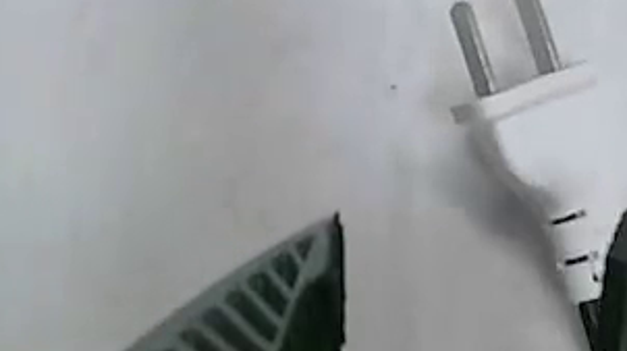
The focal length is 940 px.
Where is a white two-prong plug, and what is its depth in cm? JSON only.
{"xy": [534, 127], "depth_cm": 14.0}
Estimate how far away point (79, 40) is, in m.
0.192
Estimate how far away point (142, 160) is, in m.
0.182
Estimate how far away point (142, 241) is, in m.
0.179
